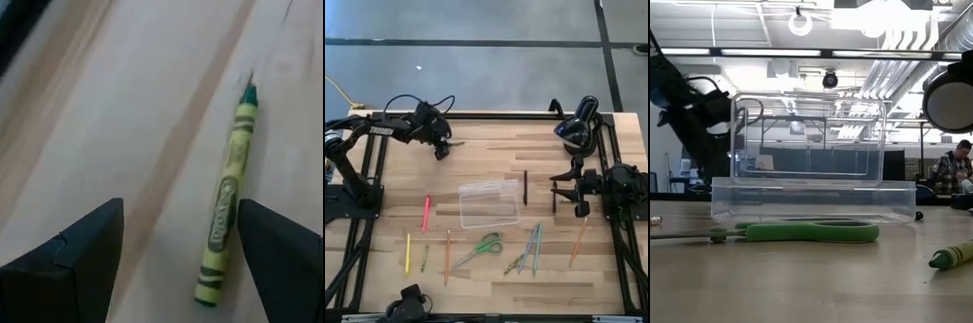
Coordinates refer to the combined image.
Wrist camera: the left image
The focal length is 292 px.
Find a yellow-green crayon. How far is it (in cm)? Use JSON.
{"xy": [227, 208], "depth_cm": 11.0}
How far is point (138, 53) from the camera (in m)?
0.13
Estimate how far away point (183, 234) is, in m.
0.11
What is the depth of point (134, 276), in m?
0.11
